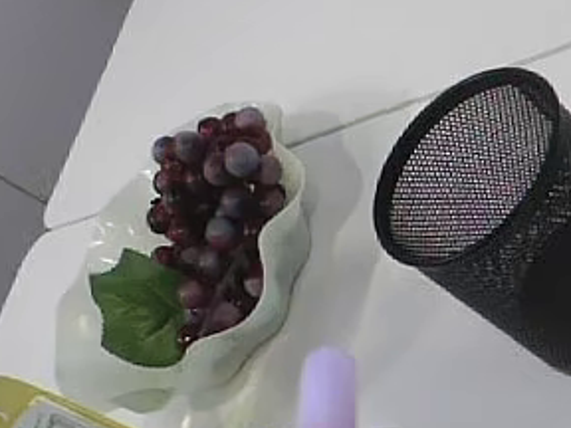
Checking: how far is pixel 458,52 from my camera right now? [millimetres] Estimated at 565 mm.
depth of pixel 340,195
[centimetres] About 58 cm from the camera.
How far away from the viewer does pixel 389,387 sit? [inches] The depth is 19 in.
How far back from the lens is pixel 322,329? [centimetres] Pixel 322,329 sits about 53 cm away.
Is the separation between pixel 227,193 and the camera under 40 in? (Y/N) Y
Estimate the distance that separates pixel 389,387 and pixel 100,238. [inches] My estimate is 11 in.
